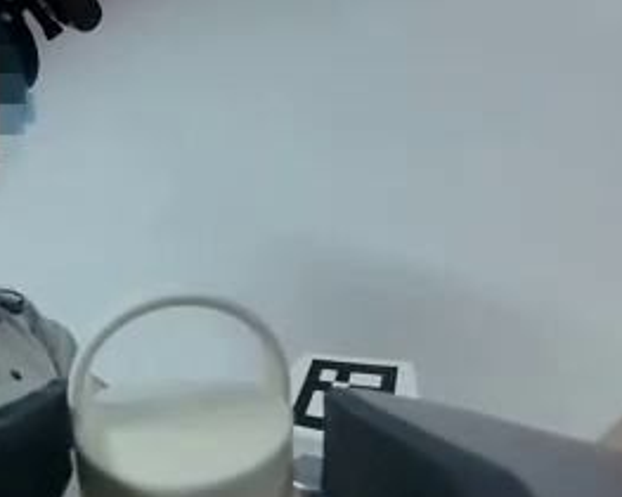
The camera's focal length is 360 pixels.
depth of pixel (86,43) Maybe 761 mm.
Estimate the distance between the camera and pixel (79,285). It's 628 mm away.
how far is it pixel (79,285) to pixel (445,150) approx 757 mm
Give me the direct distance from pixel (429,261) to pixel (86,43). It's about 1001 mm.
What's the distance from my viewpoint to pixel (429,261)? About 619 mm.
